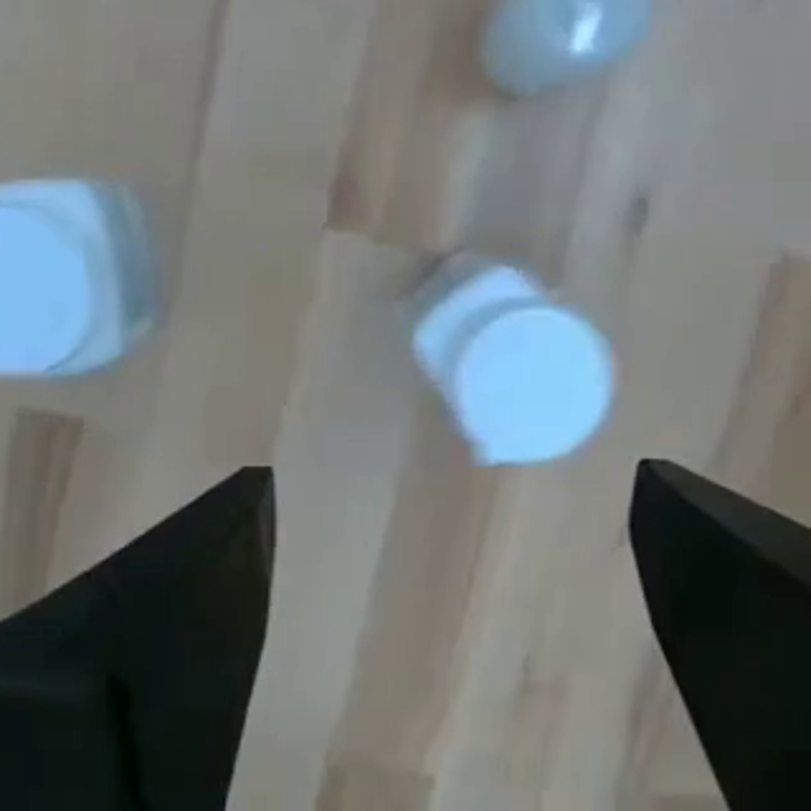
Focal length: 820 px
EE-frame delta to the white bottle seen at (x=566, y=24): right: 3.6 centimeters / up: 6.3 centimeters / forward: 12.7 centimeters
